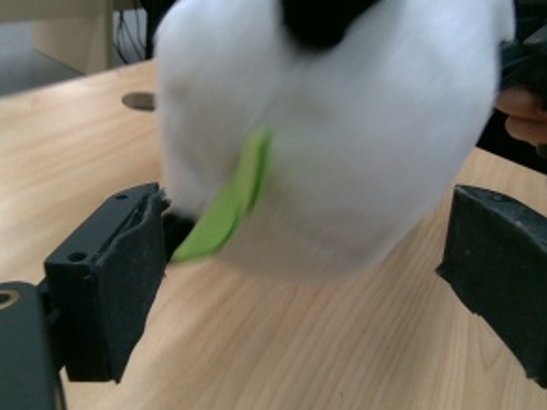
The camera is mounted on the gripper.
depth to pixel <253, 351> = 0.232 meters
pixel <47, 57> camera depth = 1.995 meters
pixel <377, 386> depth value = 0.230 meters
